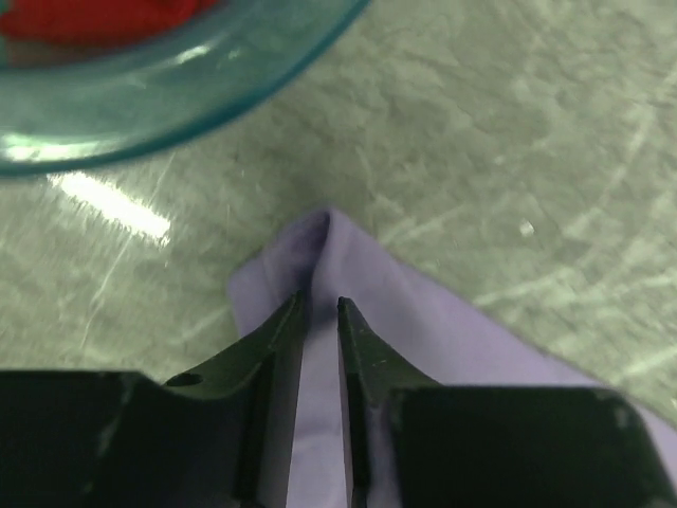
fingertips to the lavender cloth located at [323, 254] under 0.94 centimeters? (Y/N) N
